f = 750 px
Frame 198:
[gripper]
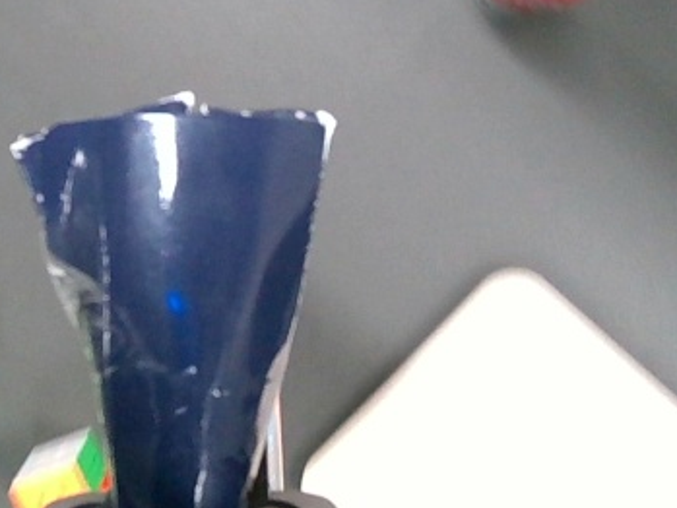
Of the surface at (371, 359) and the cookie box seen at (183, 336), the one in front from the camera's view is the cookie box seen at (183, 336).
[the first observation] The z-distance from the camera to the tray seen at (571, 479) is 50.4 cm.
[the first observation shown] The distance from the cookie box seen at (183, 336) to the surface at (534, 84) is 41.5 cm.
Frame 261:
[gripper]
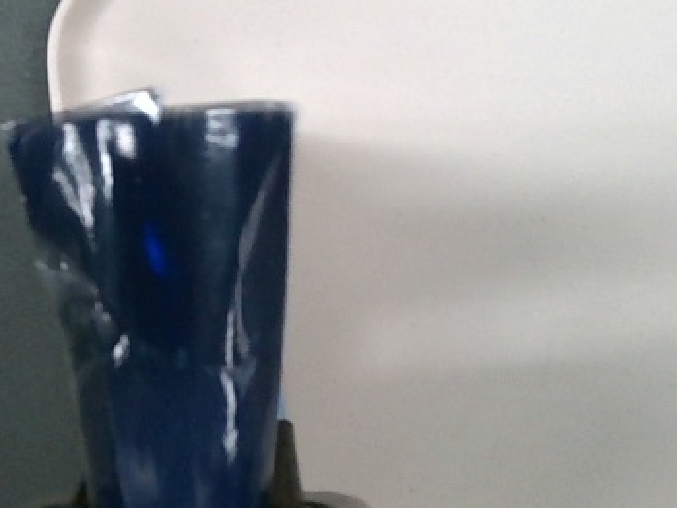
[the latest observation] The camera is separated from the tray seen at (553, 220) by 22.1 cm.
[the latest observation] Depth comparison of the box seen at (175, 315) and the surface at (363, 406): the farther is the surface at (363, 406).
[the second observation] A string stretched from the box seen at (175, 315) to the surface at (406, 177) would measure 11.1 cm.
